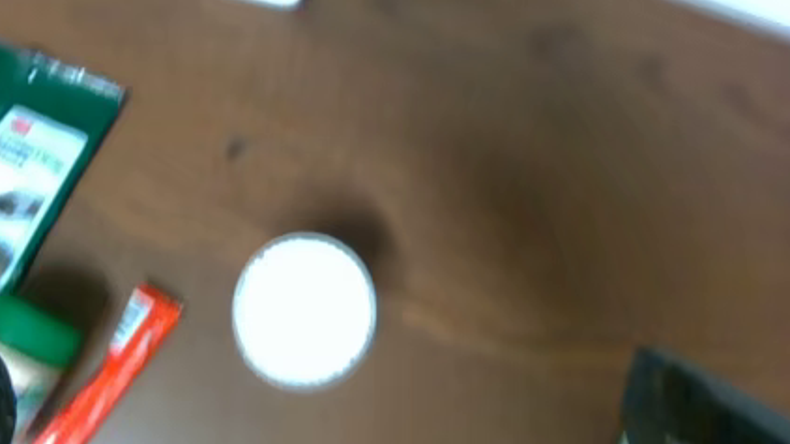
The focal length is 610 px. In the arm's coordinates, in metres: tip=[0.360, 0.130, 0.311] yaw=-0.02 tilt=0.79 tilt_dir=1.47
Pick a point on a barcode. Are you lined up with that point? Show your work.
Barcode: pixel (135, 313)
Where the gripper would land, going straight down: (265, 406)
Offset right in the picture ~ -0.088 m
Offset up in the picture ~ 0.055 m
Picture right, in the arm's axes = (cos(yaw), sin(yaw)) = (cos(-0.02), sin(-0.02)) = (1.000, -0.020)
Picture up, in the arm's axes = (-sin(yaw), cos(yaw)) = (0.020, 1.000)
Move = offset right * picture right + offset up * picture up = -0.088 * (1.000, -0.020) + 0.055 * (0.020, 1.000) = (-0.087, 0.057) m
Goal = tip + move = (0.360, 0.130) + (-0.087, 0.057) = (0.273, 0.187) m
Length of the move = sqrt((-0.087)**2 + 0.057**2) = 0.104 m
Lined up (within 0.02 m)? 0.104 >= 0.02, so no
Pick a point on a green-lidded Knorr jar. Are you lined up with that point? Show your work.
Green-lidded Knorr jar: pixel (10, 330)
Where the gripper would land, going straight down: (265, 406)
Offset right in the picture ~ -0.147 m
Offset up in the picture ~ 0.037 m
Picture right, in the arm's axes = (cos(yaw), sin(yaw)) = (cos(-0.02), sin(-0.02)) = (1.000, -0.020)
Picture up, in the arm's axes = (-sin(yaw), cos(yaw)) = (0.020, 1.000)
Move = offset right * picture right + offset up * picture up = -0.147 * (1.000, -0.020) + 0.037 * (0.020, 1.000) = (-0.146, 0.040) m
Goal = tip + move = (0.360, 0.130) + (-0.146, 0.040) = (0.214, 0.170) m
Length of the move = sqrt((-0.146)**2 + 0.040**2) = 0.151 m
Lined up (within 0.02 m)? 0.151 >= 0.02, so no
